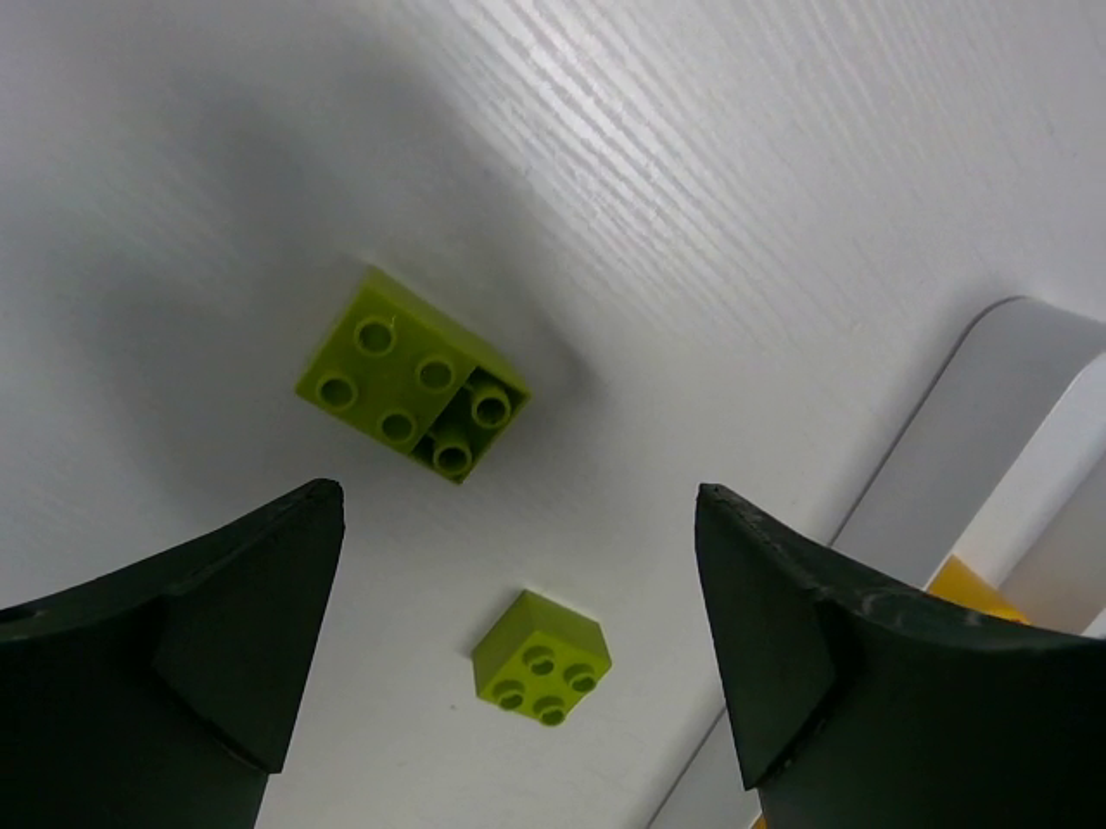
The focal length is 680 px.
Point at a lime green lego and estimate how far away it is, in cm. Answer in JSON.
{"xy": [398, 370], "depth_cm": 15.7}
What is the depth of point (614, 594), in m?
0.226
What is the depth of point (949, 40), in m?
0.163
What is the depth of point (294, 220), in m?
0.158
